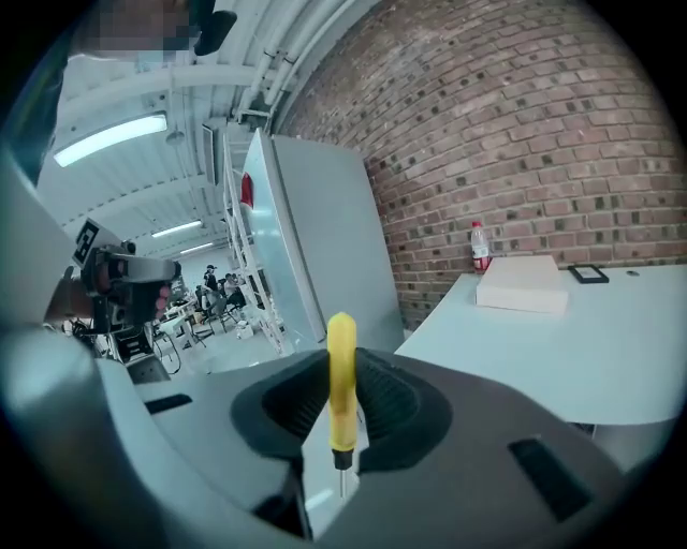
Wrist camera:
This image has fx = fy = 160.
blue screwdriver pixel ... Not found.
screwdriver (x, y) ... (341, 375)
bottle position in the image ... (479, 248)
